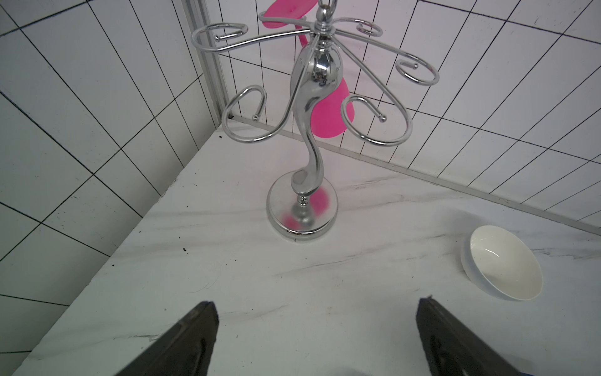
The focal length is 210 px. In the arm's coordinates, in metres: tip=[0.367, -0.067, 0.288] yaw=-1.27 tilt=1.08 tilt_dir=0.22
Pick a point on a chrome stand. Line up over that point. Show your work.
Chrome stand: pixel (305, 130)
Going straight down, the gripper lands at: (285, 334)
Error right in the picture ≈ 0.008 m
Error up in the picture ≈ 0.205 m
Picture right, in the arm's axes = (cos(yaw), sin(yaw)) = (cos(-1.27), sin(-1.27)) = (0.296, -0.955)
Picture up, in the arm's axes = (-sin(yaw), cos(yaw)) = (0.955, 0.296)
Move = error right · picture right + error up · picture up = 0.008 · (0.296, -0.955) + 0.205 · (0.955, 0.296) = (0.198, 0.053) m
Goal = tip + move = (0.367, -0.067) + (0.198, 0.053) = (0.565, -0.014) m
Distance to move = √(0.198² + 0.053²) = 0.205 m
Already lined up (within 0.02 m)? 0.205 ≥ 0.02, so no
